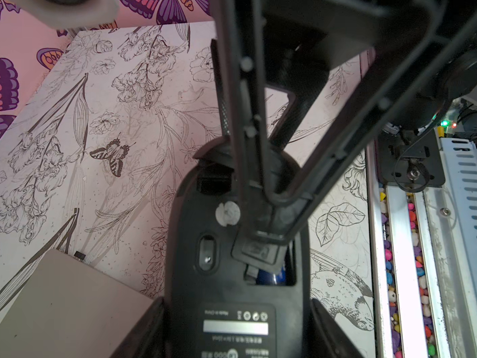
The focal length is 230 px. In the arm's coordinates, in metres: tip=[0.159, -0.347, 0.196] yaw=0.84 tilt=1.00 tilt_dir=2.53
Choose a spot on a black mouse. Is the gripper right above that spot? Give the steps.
Black mouse: at (236, 338)
Spot straight below the gripper: (238, 310)
Error right in the image ≈ 0.002 m
Error up in the image ≈ -0.009 m
Image right, in the arm's axes = (cos(yaw), sin(yaw)) = (cos(0.84), sin(0.84)) = (0.667, 0.745)
Image up, in the arm's axes = (-sin(yaw), cos(yaw)) = (-0.745, 0.667)
Move = error right × image right + error up × image up = 0.002 × (0.667, 0.745) + (-0.009) × (-0.745, 0.667) = (0.008, -0.005) m
Goal = tip + move = (0.159, -0.347) + (0.008, -0.005) = (0.167, -0.352) m
Length of the move = √(0.008² + (-0.005)²) = 0.009 m
Lined up (within 0.02 m)? 0.009 < 0.02, so yes
